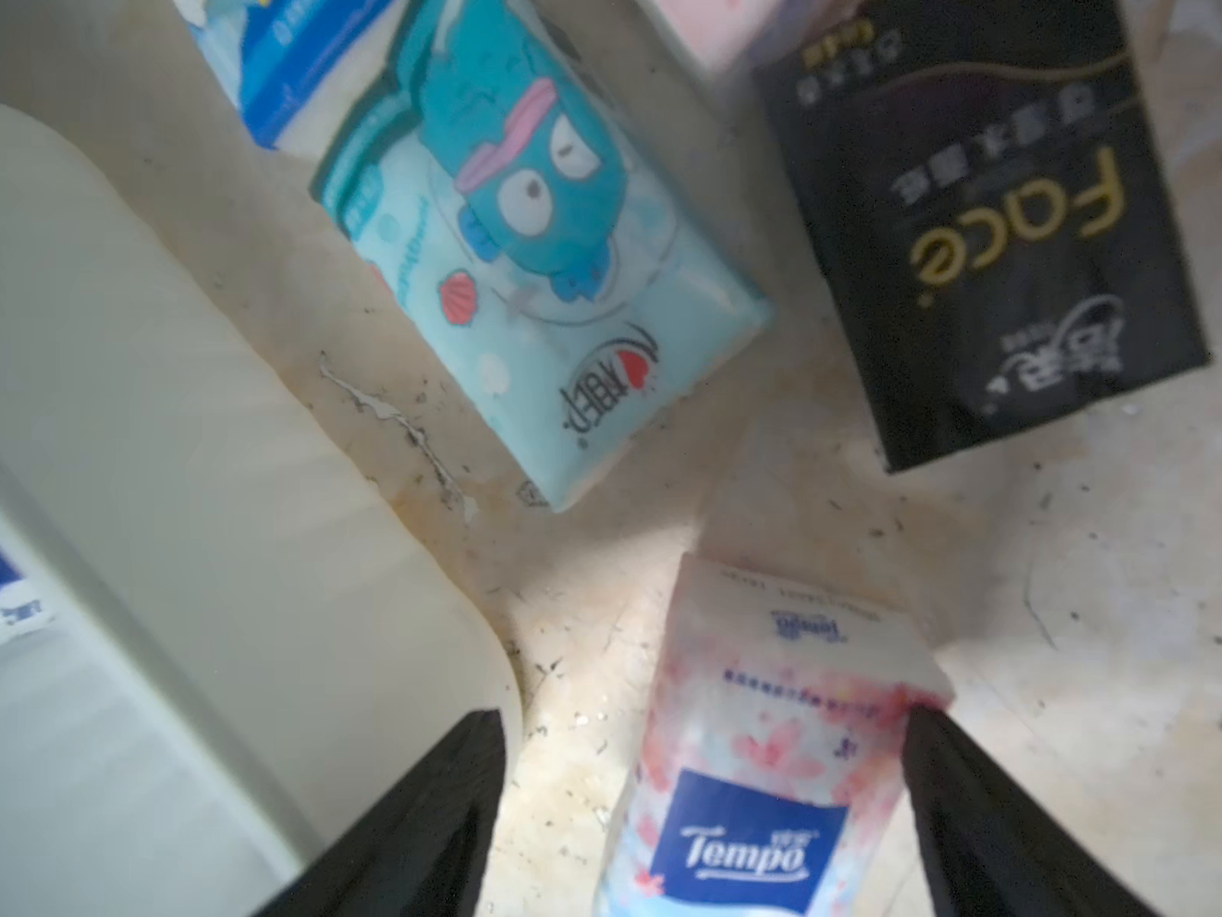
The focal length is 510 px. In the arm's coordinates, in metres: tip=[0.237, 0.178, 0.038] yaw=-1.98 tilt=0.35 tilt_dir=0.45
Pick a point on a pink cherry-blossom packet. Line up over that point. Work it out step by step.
Pink cherry-blossom packet: pixel (776, 715)
Spot straight below the gripper: (686, 742)
Offset right in the image ≈ 0.017 m
Offset up in the image ≈ 0.014 m
Image right, in the arm's axes = (cos(yaw), sin(yaw)) = (cos(-1.98), sin(-1.98)) = (-0.398, -0.917)
Image up, in the arm's axes = (-sin(yaw), cos(yaw)) = (0.917, -0.398)
Move = offset right · image right + offset up · image up = 0.017 · (-0.398, -0.917) + 0.014 · (0.917, -0.398) = (0.006, -0.021) m
Goal = tip + move = (0.237, 0.178) + (0.006, -0.021) = (0.243, 0.157) m
Distance to move = √(0.006² + (-0.021)²) = 0.022 m
Lined up before moving (within 0.02 m)? 0.022 ≥ 0.02, so no
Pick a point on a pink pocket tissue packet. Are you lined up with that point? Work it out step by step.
Pink pocket tissue packet: pixel (761, 761)
Spot straight below the gripper: (686, 742)
Offset right in the image ≈ 0.015 m
Offset up in the image ≈ 0.006 m (measured in the arm's xy plane; from this camera angle, the point appears below the landing spot)
Image right, in the arm's axes = (cos(yaw), sin(yaw)) = (cos(-1.98), sin(-1.98)) = (-0.398, -0.917)
Image up, in the arm's axes = (-sin(yaw), cos(yaw)) = (0.917, -0.398)
Move = offset right · image right + offset up · image up = 0.015 · (-0.398, -0.917) + 0.006 · (0.917, -0.398) = (0.000, -0.016) m
Goal = tip + move = (0.237, 0.178) + (0.000, -0.016) = (0.237, 0.162) m
Distance to move = √(0.000² + (-0.016)²) = 0.016 m
Lined up (within 0.02 m)? 0.016 < 0.02, so yes
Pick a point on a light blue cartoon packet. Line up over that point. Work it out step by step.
Light blue cartoon packet: pixel (538, 262)
Spot straight below the gripper: (686, 742)
Offset right in the image ≈ -0.024 m
Offset up in the image ≈ 0.079 m
Image right, in the arm's axes = (cos(yaw), sin(yaw)) = (cos(-1.98), sin(-1.98)) = (-0.398, -0.917)
Image up, in the arm's axes = (-sin(yaw), cos(yaw)) = (0.917, -0.398)
Move = offset right · image right + offset up · image up = -0.024 · (-0.398, -0.917) + 0.079 · (0.917, -0.398) = (0.082, -0.009) m
Goal = tip + move = (0.237, 0.178) + (0.082, -0.009) = (0.319, 0.169) m
Distance to move = √(0.082² + (-0.009)²) = 0.082 m
Lined up before moving (within 0.02 m)? 0.082 ≥ 0.02, so no
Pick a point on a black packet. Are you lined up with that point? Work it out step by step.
Black packet: pixel (990, 239)
Spot straight below the gripper: (686, 742)
Offset right in the image ≈ 0.041 m
Offset up in the image ≈ 0.081 m
Image right, in the arm's axes = (cos(yaw), sin(yaw)) = (cos(-1.98), sin(-1.98)) = (-0.398, -0.917)
Image up, in the arm's axes = (-sin(yaw), cos(yaw)) = (0.917, -0.398)
Move = offset right · image right + offset up · image up = 0.041 · (-0.398, -0.917) + 0.081 · (0.917, -0.398) = (0.058, -0.070) m
Goal = tip + move = (0.237, 0.178) + (0.058, -0.070) = (0.295, 0.108) m
Distance to move = √(0.058² + (-0.070)²) = 0.091 m
Lined up (within 0.02 m)? 0.091 ≥ 0.02, so no
